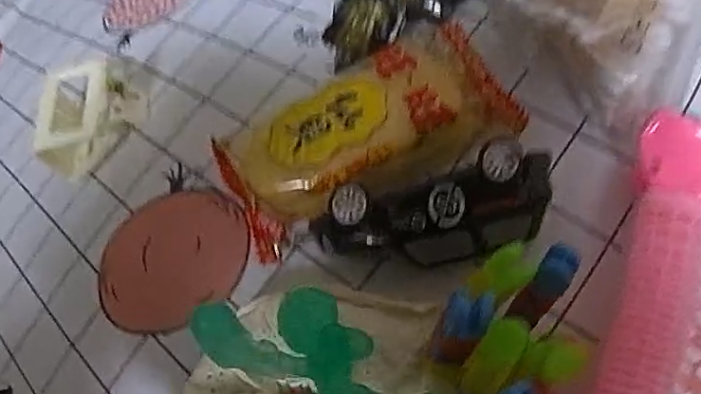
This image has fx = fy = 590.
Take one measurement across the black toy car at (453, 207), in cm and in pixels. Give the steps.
Physical size ~ 6.8 cm
Opposite edges: (322, 247), (549, 178)
Size in pixels = sqrt((549 - 322)**2 + (247 - 178)**2) = 237 px
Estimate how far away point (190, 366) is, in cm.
19.6
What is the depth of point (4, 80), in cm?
33.1
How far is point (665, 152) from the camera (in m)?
0.14
